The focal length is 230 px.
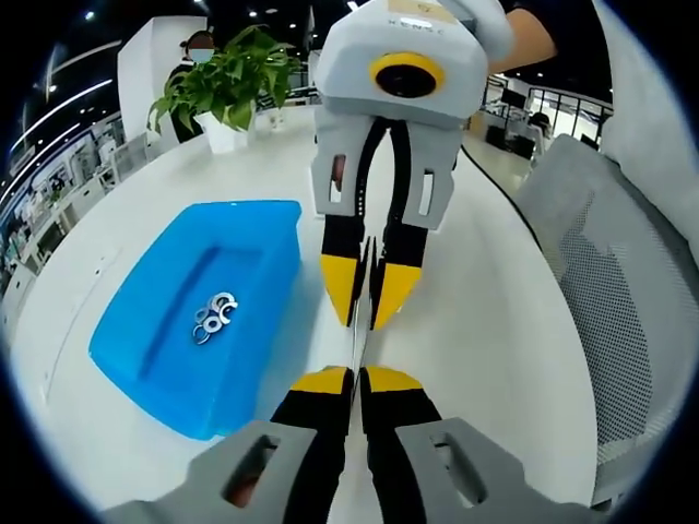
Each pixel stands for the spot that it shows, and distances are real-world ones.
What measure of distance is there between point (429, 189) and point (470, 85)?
62 millimetres

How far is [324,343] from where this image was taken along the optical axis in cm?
14.2

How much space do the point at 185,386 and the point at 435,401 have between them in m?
0.160

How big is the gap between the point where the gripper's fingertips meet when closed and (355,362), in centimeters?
1.7

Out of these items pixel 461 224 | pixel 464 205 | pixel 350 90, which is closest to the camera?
pixel 350 90

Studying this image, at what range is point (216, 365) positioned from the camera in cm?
12.1

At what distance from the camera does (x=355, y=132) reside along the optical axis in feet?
0.356

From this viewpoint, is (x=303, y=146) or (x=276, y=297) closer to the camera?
(x=276, y=297)

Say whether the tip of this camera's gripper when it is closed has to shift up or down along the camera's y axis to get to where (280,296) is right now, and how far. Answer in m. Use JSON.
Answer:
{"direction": "up", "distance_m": 0.035}

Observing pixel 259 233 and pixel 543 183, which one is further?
pixel 543 183

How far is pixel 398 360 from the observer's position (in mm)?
133

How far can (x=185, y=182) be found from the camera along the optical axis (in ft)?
1.186

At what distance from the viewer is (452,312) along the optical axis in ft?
0.521

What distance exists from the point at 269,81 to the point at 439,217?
51.8 cm

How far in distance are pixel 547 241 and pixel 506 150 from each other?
5.353 metres

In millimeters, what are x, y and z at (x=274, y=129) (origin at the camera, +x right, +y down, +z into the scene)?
(-253, -425, 616)

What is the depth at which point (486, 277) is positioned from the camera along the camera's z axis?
7.25 inches

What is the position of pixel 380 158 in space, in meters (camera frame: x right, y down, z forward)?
(0.049, -0.194, 0.400)

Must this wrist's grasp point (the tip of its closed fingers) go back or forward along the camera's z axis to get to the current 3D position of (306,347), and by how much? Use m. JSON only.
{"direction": "forward", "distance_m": 0.023}

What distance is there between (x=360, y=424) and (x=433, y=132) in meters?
0.163

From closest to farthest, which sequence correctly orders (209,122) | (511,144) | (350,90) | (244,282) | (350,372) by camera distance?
(350,90)
(350,372)
(244,282)
(209,122)
(511,144)

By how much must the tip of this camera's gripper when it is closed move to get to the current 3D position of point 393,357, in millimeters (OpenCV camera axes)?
(21, 1, 19)

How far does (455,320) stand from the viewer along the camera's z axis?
15.4 cm

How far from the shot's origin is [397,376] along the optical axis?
93 millimetres

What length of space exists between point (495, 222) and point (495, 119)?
551.3cm

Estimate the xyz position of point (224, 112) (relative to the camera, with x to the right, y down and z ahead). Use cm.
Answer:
(-28.1, -32.4, 36.2)

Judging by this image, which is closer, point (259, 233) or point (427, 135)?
point (427, 135)
